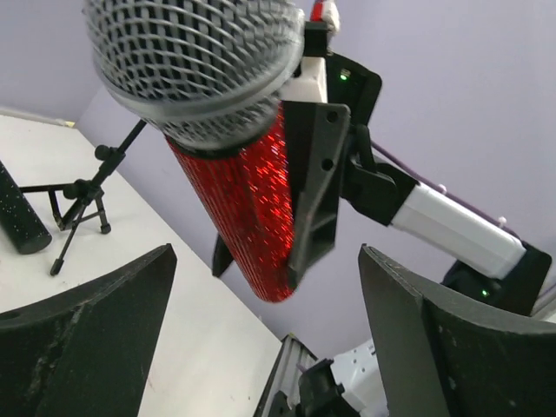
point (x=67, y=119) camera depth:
32 inches.
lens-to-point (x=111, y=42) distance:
3 inches.
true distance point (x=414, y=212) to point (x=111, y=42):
13 inches.
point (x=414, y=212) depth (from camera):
14 inches.
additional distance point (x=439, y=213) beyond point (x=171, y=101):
11 inches.
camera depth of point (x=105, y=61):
3 inches.
